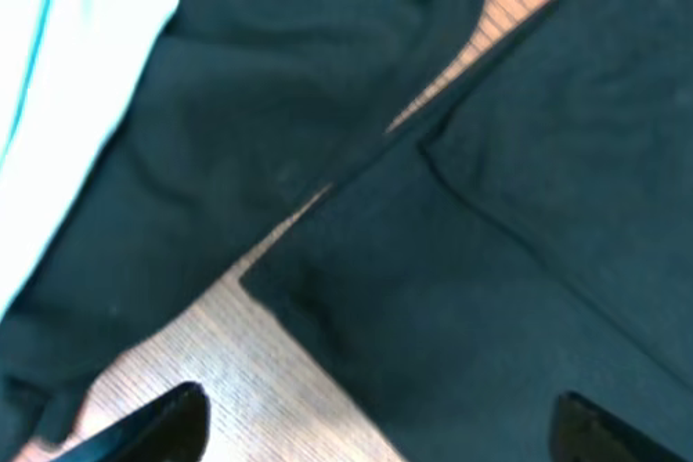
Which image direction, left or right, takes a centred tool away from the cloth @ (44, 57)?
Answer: right
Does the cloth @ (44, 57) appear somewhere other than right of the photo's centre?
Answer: yes
